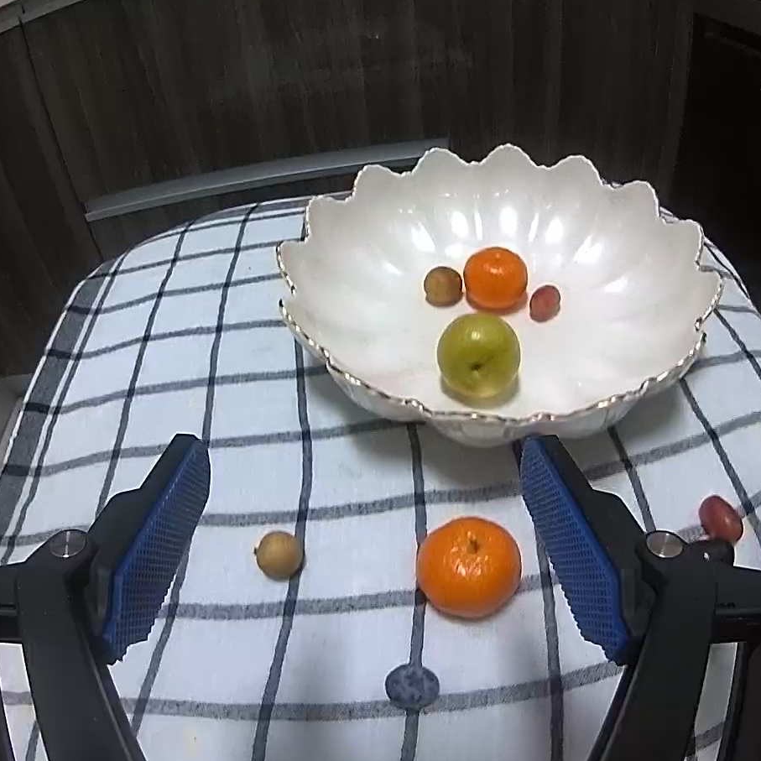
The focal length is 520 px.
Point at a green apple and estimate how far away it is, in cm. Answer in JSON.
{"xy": [480, 347], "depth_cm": 27.3}
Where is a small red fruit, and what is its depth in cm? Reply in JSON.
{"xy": [545, 299], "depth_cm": 33.5}
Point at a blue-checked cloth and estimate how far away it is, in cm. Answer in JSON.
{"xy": [256, 707], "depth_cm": 17.3}
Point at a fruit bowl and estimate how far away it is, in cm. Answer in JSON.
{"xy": [624, 264], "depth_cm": 35.2}
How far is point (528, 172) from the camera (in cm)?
40.8
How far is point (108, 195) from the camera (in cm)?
73.2
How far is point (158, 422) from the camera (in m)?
0.310
